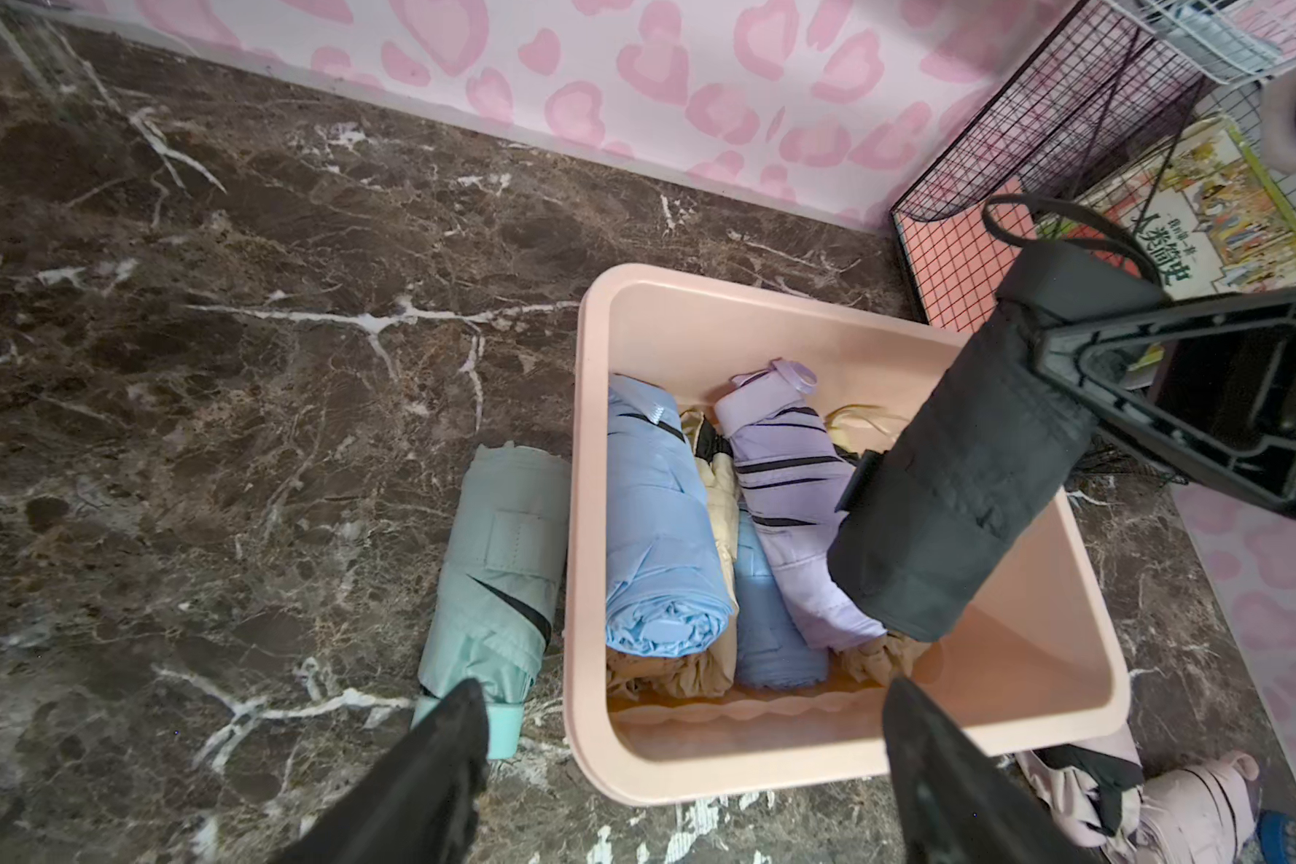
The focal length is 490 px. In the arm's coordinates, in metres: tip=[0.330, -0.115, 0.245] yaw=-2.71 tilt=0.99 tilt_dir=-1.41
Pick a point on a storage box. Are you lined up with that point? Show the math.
Storage box: at (1023, 674)
Going straight down, the gripper lands at: (585, 698)
Offset right in the image ~ 0.264 m
Offset up in the image ~ 0.011 m
Image right, in the arm's axes = (cos(yaw), sin(yaw)) = (cos(-2.71), sin(-2.71)) = (-0.908, -0.418)
Image up, in the arm's axes = (-sin(yaw), cos(yaw)) = (0.418, -0.908)
Move = offset right * image right + offset up * image up = 0.264 * (-0.908, -0.418) + 0.011 * (0.418, -0.908) = (-0.235, -0.120) m
Goal = tip + move = (0.330, -0.115) + (-0.235, -0.120) = (0.095, -0.235) m
Length of the move = sqrt((-0.235)**2 + (-0.120)**2) = 0.264 m
Lined up (within 0.02 m)? 0.264 >= 0.02, so no
